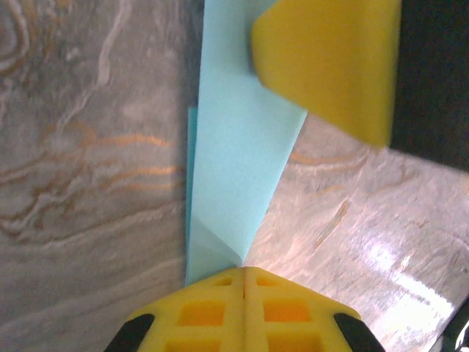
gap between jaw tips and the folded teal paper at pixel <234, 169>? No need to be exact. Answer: 0.04 meters
